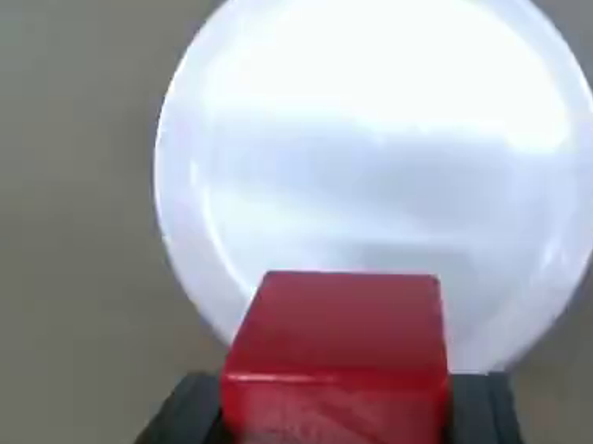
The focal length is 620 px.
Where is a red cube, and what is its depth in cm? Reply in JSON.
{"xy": [333, 403], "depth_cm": 11.9}
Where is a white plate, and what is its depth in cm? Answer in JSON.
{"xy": [378, 119], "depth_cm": 25.5}
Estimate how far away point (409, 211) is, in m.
0.258
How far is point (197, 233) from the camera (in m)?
0.266
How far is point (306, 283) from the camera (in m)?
0.154
